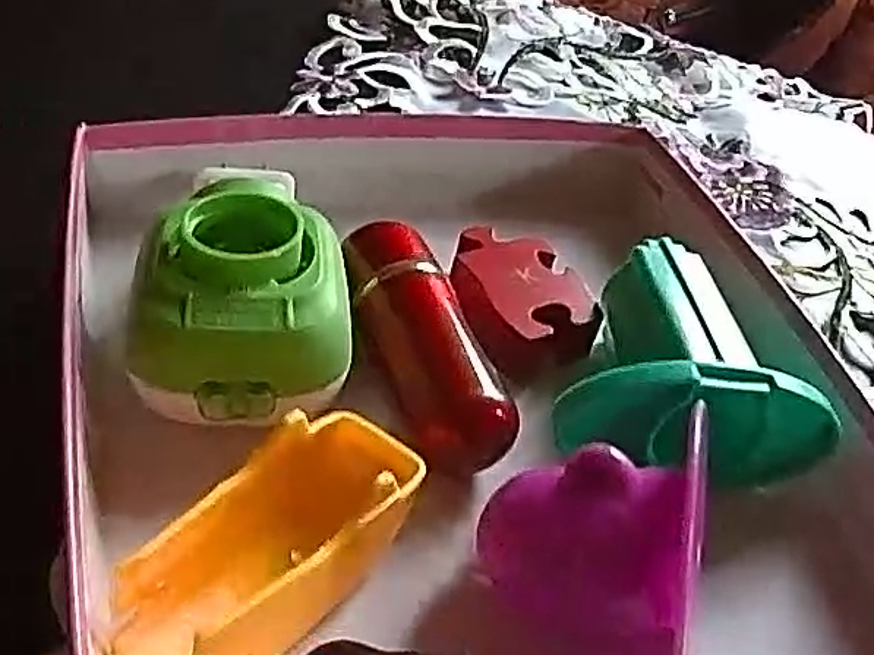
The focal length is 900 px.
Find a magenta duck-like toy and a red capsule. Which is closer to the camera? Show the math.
Magenta duck-like toy: at (592, 569), depth ~ 15.5 cm
Red capsule: at (431, 364), depth ~ 19.4 cm
Compare the depths: 15.5 < 19.4
Closer to the camera: magenta duck-like toy
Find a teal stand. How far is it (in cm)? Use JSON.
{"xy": [694, 378], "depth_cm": 17.8}
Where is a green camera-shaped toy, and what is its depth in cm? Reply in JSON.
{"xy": [240, 312], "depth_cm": 17.9}
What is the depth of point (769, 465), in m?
0.197
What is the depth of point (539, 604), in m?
0.165
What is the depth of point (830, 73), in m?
0.546
